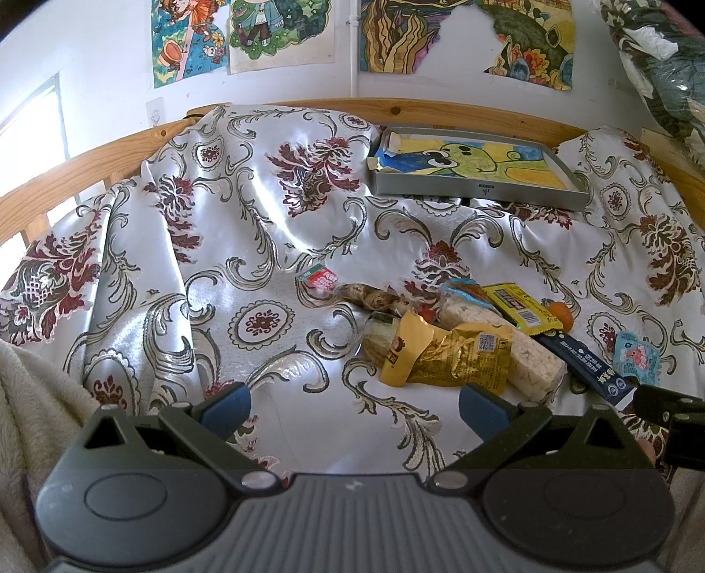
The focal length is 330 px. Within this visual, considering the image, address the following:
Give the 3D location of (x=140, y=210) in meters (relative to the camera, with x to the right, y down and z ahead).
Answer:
(-0.245, -0.110, 0.302)

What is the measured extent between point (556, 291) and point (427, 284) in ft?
0.593

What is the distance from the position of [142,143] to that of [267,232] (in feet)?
1.161

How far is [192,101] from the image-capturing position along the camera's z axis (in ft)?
2.131

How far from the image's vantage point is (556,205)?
16.82 inches

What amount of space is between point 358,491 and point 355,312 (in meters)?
0.279

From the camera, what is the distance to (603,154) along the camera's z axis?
0.445 metres

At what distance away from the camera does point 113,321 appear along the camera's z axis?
0.705ft

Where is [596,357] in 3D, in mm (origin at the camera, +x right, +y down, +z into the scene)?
(232, 49, 249)

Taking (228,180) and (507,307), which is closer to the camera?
(507,307)

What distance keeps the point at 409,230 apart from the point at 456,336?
18.4cm

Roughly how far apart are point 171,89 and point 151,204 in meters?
0.614

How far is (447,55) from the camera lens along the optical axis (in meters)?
0.554

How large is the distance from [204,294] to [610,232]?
0.553 meters

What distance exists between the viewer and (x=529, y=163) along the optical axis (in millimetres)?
553

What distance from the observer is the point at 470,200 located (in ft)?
1.492

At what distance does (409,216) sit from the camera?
38.1cm

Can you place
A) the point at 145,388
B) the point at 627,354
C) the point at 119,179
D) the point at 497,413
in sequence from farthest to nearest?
the point at 119,179, the point at 627,354, the point at 145,388, the point at 497,413

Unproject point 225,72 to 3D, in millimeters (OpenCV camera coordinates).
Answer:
(-319, -576, 603)

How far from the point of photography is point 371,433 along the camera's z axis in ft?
0.706

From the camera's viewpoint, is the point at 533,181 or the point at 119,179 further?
the point at 533,181

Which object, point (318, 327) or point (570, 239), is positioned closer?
point (318, 327)

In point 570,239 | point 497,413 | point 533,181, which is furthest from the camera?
point 533,181
